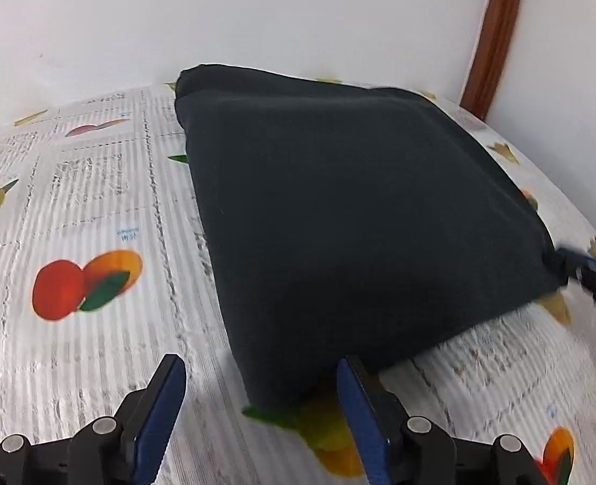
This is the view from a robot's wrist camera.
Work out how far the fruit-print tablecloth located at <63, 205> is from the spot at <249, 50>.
Approx. 40.5 cm.

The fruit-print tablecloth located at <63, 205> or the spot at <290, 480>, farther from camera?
The fruit-print tablecloth located at <63, 205>.

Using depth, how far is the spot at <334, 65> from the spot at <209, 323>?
Approx. 55.6 cm.

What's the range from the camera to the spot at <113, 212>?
Approx. 24.7 cm.

